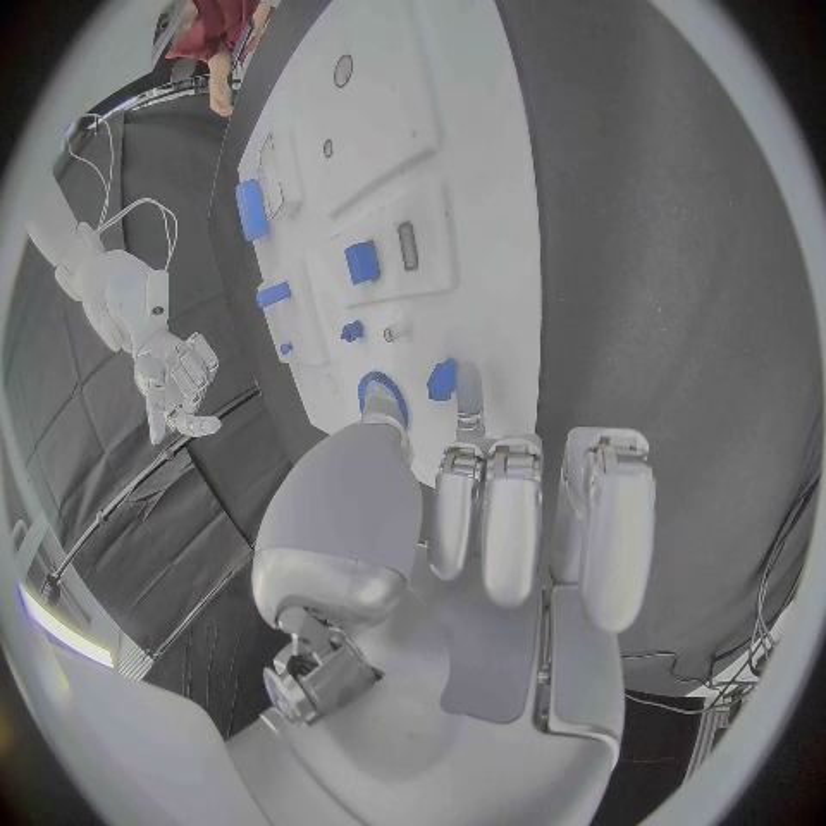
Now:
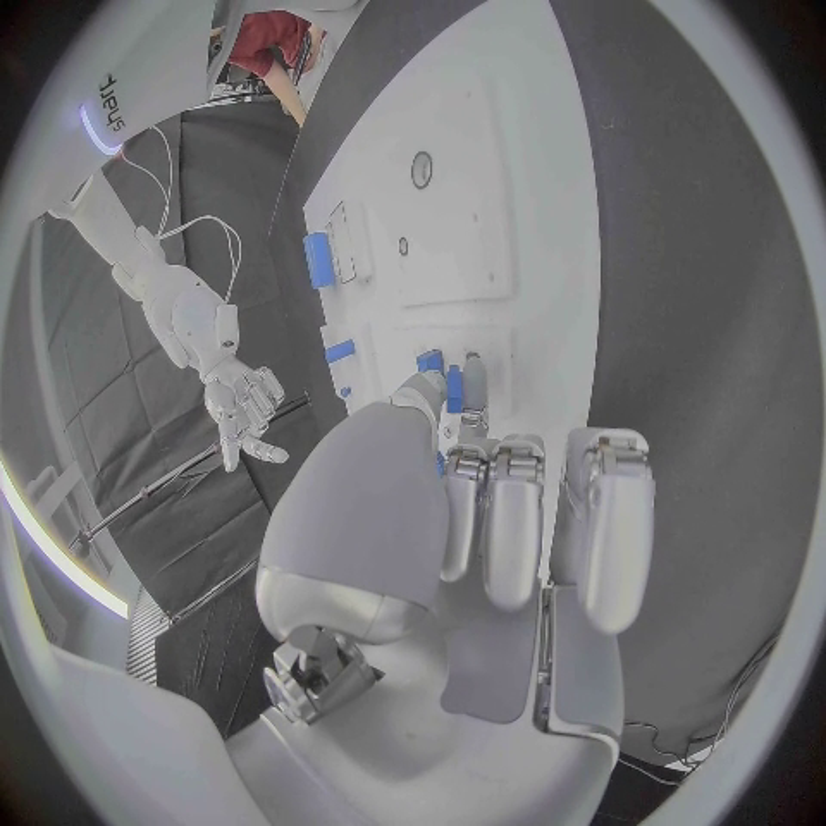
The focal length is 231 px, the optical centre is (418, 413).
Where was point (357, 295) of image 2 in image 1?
[289, 229]
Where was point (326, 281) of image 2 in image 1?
[260, 231]
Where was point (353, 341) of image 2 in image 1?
[288, 282]
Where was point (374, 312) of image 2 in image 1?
[305, 240]
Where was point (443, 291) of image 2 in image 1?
[369, 172]
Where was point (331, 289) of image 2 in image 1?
[265, 239]
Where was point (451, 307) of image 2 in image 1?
[380, 189]
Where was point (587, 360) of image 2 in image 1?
[533, 183]
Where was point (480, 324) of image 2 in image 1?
[411, 190]
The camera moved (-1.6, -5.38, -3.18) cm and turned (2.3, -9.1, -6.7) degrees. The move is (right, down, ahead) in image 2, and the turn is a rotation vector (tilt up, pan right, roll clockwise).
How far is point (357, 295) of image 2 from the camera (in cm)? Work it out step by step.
Same point in image 1: (289, 229)
Lens distortion: too large to triangulate
Depth by eye ≈ 26.5 cm
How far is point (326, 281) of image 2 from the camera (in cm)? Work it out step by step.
Same point in image 1: (260, 231)
Lens distortion: too large to triangulate
Depth by eye ≈ 28.2 cm
